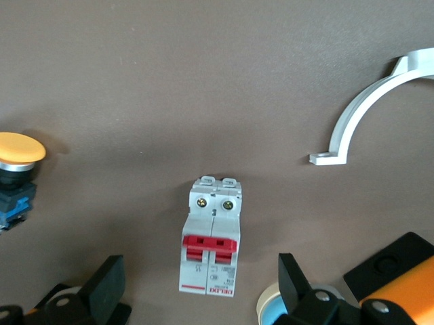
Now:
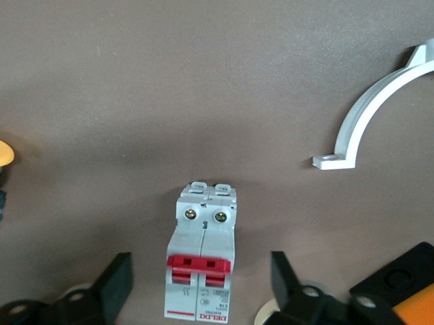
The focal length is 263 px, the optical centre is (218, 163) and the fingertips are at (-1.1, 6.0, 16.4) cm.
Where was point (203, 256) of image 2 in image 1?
[213, 236]
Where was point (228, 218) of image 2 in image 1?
[235, 206]
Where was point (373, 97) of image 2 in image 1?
[362, 102]
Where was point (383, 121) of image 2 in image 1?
[372, 123]
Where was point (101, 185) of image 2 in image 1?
[121, 179]
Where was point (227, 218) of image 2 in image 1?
[233, 206]
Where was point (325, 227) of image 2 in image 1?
[321, 218]
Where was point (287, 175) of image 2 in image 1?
[286, 171]
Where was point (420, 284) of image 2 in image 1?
[404, 268]
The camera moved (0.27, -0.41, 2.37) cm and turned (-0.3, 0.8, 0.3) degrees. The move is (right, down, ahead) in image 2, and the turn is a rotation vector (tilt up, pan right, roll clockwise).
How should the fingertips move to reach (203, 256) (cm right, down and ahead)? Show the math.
Match in image 1: (213, 236)
Lens distortion: small
Corrected for the turn = (213, 236) rotated by (0.3, -0.8, -0.3) degrees = (210, 235)
Parallax in y = 235 − 256 = -21 px
Pixels from centre = 235 − 163 = 72 px
Depth = (focal length × move down − pixels from centre × move ahead) / parallax = (263 × (-0.41) − 72 × 2.37) / (-21) = (-107.83 − 170.64) / (-21) = -278.47 / (-21) = 13.3 cm
Right of the camera = (x − centre x) × depth / focal length = (203 − 218) × 13.3 / 263 = -0.8 cm
Down from the camera = (y − centre y) × depth / focal length = (256 − 163) × 13.3 / 263 = 4.7 cm
Offset = (right, down, depth) − fingertips = (-0.8, 4.7, 13.3) − (-1.1, 6.0, 16.4) = (0.3, -1.3, -3.1) cm
Between the fingers? maybe
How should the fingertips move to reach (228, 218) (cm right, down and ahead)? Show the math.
Match in image 1: (235, 206)
Lens distortion: small
Corrected for the turn = (235, 206) rotated by (0.3, -0.8, -0.3) degrees = (232, 204)
Parallax in y = 204 − 218 = -14 px
Pixels from centre = 204 − 163 = 41 px
Depth = (focal length × move down − pixels from centre × move ahead) / parallax = (263 × (-0.41) − 41 × 2.37) / (-14) = (-107.83 − 97.17) / (-14) = -205 / (-14) = 14.6 cm
Right of the camera = (x − centre x) × depth / focal length = (228 − 218) × 14.6 / 263 = 0.6 cm
Down from the camera = (y − centre y) × depth / focal length = (218 − 163) × 14.6 / 263 = 3.1 cm
Offset = (right, down, depth) − fingertips = (0.6, 3.1, 14.6) − (-1.1, 6.0, 16.4) = (1.7, -2.9, -1.8) cm
Between the fingers? no
